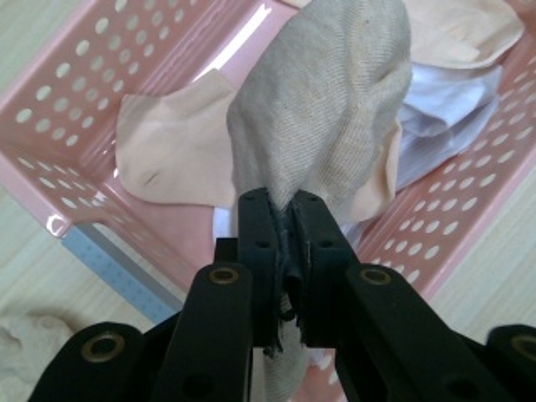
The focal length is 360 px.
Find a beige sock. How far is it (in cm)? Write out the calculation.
Location: (173, 143)
Edges: (175, 92), (175, 203)
Size in the image = 203 − 92 = 111 px
Physical size ≈ 7.3 cm
Depth = focal length × physical size ÷ size in the image = 360 × 7.3 ÷ 111 = 23.7 cm
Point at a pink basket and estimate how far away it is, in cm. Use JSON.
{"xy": [136, 46], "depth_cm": 21.6}
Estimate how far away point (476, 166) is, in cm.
19.6
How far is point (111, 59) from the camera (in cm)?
20.7
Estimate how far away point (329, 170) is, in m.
0.128
